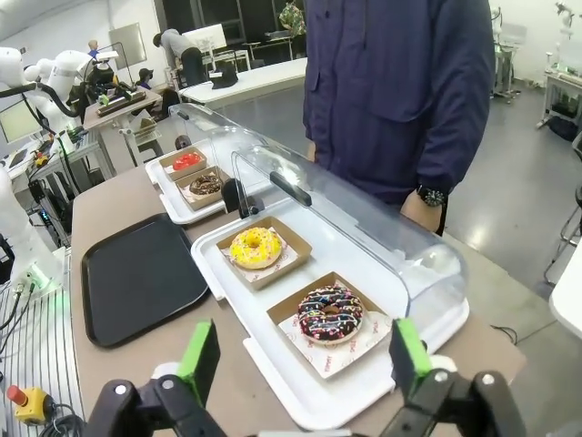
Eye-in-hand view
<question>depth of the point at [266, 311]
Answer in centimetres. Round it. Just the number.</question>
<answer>47</answer>
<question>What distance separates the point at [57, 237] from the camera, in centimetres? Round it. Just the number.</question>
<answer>206</answer>
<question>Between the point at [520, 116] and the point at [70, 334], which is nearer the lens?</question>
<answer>point at [70, 334]</answer>
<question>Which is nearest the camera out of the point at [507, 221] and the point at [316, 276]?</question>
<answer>point at [316, 276]</answer>
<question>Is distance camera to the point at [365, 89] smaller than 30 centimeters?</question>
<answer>no</answer>
